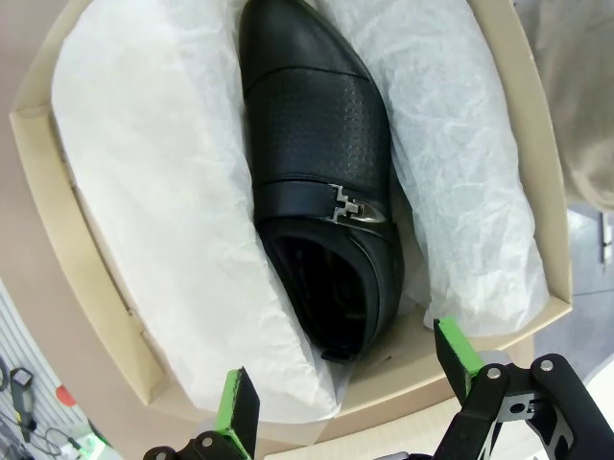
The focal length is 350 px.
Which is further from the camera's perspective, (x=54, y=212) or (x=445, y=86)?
(x=54, y=212)

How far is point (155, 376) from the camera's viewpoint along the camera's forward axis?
1.156 ft

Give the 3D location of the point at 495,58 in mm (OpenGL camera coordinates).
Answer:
(132, 138, -201)

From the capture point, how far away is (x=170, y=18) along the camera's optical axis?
155mm

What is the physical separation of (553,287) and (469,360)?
18.1 centimetres

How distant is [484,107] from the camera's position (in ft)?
0.65

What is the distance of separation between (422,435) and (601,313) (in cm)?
142.2

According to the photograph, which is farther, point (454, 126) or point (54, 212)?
point (54, 212)

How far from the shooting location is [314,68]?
19.6 centimetres

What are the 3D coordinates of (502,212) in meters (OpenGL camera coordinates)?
(0.119, 0.023, -0.195)

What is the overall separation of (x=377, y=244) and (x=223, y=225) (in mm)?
95

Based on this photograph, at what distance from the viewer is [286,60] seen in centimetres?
20.0

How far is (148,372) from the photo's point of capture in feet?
1.12

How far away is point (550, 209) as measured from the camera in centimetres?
21.0

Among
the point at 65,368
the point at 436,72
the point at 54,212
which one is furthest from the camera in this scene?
the point at 65,368

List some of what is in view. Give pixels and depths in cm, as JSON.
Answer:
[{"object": "box", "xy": [38, 163], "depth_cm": 24.3}]

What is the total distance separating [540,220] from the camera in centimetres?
22.8

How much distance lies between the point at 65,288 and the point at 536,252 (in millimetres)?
467
